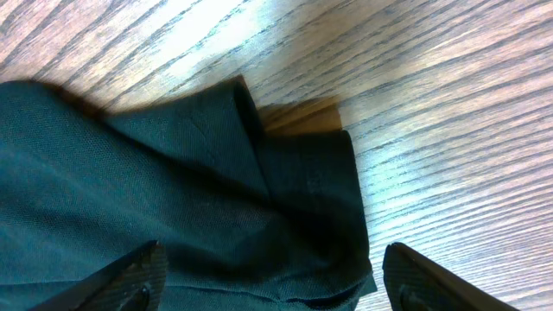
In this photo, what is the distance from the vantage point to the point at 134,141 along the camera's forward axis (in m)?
0.136

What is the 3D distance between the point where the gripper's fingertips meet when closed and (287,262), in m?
0.054

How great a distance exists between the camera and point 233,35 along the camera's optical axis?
0.114 m

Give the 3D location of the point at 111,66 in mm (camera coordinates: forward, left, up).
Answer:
(124, 72, 39)

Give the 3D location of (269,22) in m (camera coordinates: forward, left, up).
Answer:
(0.111, 0.002, 0.052)

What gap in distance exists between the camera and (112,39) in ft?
0.389

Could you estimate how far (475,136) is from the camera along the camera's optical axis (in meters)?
0.126

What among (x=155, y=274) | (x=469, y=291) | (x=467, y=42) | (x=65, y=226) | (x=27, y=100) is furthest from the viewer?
(x=65, y=226)

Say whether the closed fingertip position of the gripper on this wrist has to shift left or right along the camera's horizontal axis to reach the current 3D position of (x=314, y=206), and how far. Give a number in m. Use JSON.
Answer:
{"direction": "right", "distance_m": 0.020}

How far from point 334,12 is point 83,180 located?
0.142m

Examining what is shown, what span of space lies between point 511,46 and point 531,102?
2.8 cm

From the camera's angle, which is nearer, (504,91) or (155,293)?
(155,293)

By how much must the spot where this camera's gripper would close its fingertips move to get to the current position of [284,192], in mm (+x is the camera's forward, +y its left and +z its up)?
(42, -5, 16)

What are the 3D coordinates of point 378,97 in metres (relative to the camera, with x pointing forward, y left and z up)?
(0.121, -0.045, 0.025)

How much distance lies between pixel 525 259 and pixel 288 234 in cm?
14.0

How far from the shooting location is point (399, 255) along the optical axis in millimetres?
84

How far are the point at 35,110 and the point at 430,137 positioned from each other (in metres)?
0.185

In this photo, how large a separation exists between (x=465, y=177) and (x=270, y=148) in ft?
0.318

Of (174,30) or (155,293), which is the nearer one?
(155,293)

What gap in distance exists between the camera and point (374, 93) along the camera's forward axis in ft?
0.396

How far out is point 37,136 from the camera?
0.442ft

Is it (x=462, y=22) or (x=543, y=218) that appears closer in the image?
(x=462, y=22)

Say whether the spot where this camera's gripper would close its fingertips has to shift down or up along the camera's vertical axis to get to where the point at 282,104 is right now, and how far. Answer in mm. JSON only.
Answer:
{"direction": "up", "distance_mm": 57}

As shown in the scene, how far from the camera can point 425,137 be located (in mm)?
129

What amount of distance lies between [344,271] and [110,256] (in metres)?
0.135

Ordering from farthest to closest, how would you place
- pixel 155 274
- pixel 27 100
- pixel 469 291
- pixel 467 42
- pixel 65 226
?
pixel 65 226
pixel 27 100
pixel 467 42
pixel 155 274
pixel 469 291

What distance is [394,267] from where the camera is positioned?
0.088 m
